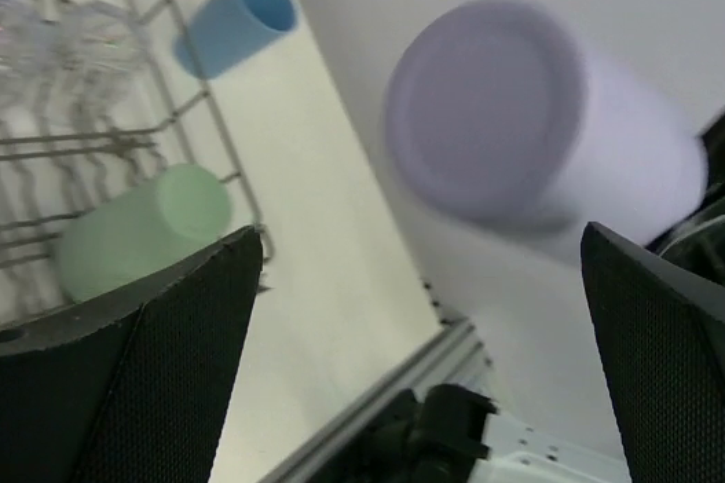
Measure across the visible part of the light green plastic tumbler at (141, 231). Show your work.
True span ~ 14.7 cm
Edges: (59, 276), (225, 186)
Span in pixels = sqrt((225 - 59)**2 + (276 - 186)**2) = 189 px
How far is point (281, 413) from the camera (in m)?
0.526
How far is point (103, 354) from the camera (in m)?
0.079
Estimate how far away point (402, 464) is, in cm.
52.7
